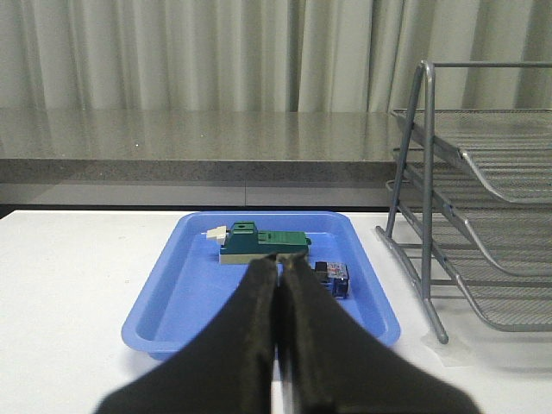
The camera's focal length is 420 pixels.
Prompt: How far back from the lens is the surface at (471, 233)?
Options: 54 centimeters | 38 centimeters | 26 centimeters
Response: 38 centimeters

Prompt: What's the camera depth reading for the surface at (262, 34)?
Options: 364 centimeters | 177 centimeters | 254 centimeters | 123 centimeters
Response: 123 centimeters

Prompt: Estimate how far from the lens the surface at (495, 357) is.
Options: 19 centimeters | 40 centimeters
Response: 40 centimeters

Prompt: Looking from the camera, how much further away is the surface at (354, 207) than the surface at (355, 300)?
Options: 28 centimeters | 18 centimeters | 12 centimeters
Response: 28 centimeters

